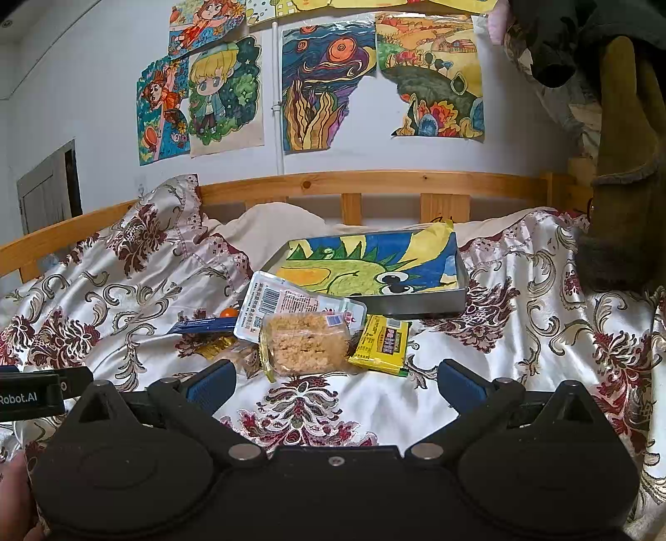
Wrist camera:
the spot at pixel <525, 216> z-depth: 52.8 cm
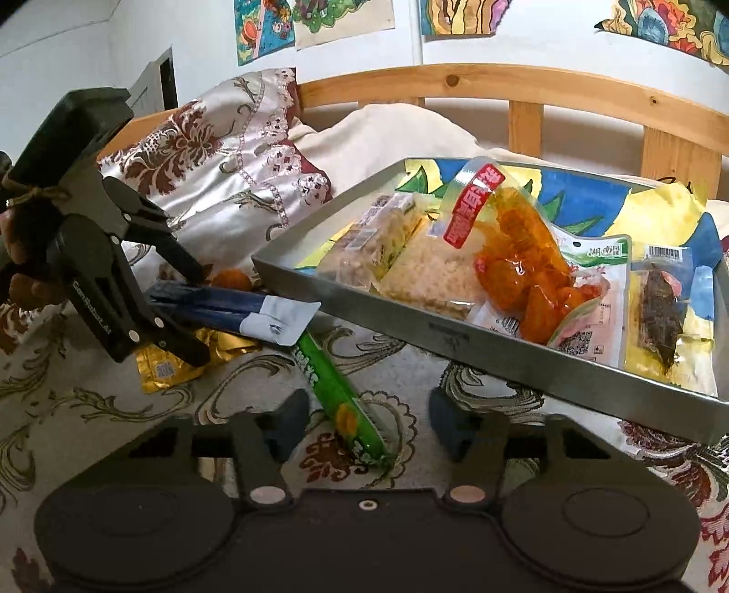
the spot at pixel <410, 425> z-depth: 15.5 cm
